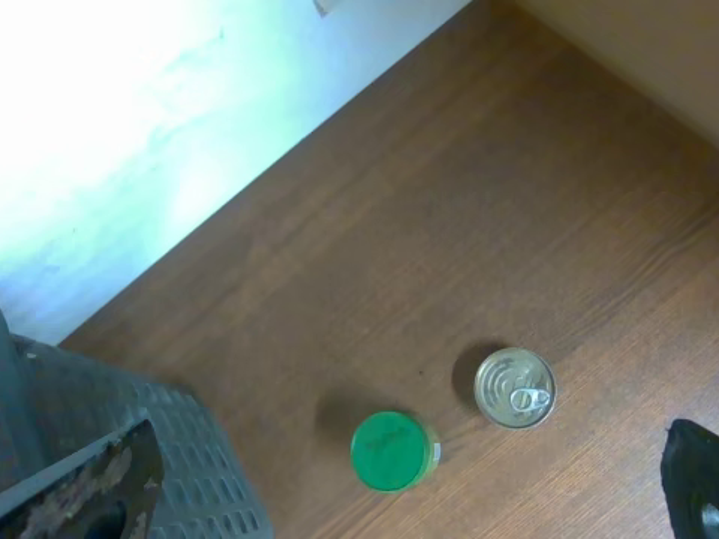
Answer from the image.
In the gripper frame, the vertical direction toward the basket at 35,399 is down.
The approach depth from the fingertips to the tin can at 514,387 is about 0.298 m.
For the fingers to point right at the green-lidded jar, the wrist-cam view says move down.
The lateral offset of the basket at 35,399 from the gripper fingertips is 0.235 m left.
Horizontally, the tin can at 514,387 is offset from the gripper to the right.
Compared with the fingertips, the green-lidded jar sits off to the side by 0.019 m left.
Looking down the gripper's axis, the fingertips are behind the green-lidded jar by 0.239 m.
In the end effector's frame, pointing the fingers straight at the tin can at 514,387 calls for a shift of 0.091 m right and 0.221 m down.
